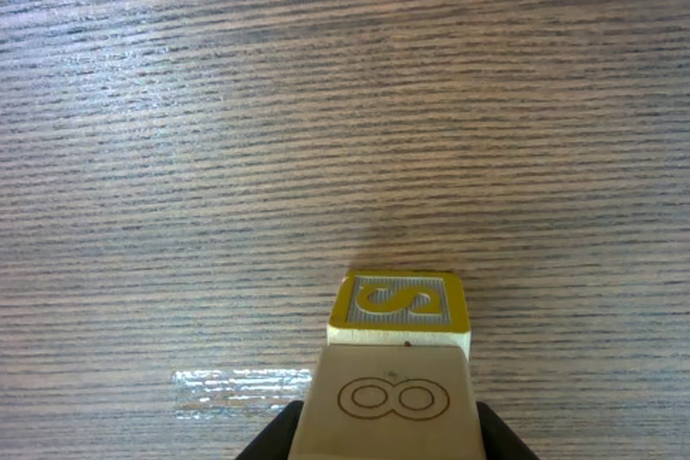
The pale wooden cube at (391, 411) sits 0.8 in from the gripper's fingertips.
